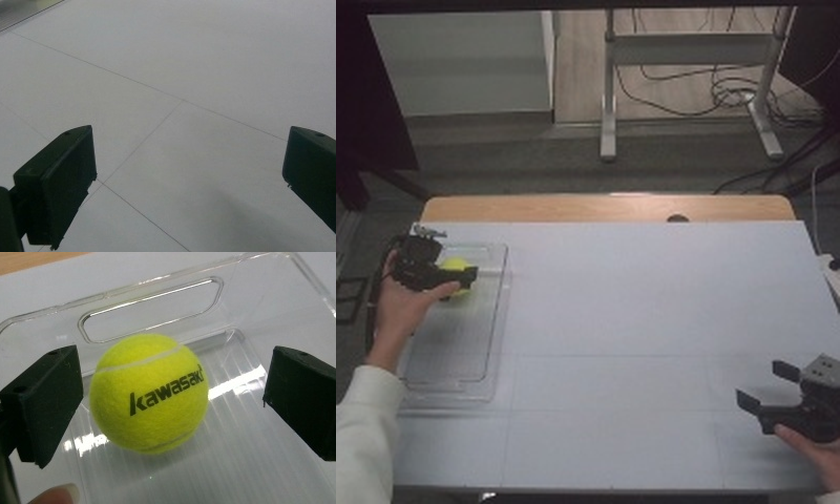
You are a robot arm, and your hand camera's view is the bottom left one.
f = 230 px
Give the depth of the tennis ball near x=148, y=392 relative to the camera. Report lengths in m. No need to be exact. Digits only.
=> 0.10
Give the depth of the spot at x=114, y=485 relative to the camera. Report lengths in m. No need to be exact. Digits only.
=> 0.14
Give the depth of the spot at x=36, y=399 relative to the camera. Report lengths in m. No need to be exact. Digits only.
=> 0.07
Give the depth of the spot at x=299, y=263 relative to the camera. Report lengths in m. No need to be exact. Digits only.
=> 0.22
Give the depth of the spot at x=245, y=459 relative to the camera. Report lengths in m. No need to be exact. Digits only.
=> 0.15
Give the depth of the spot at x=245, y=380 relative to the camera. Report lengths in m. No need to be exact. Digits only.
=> 0.17
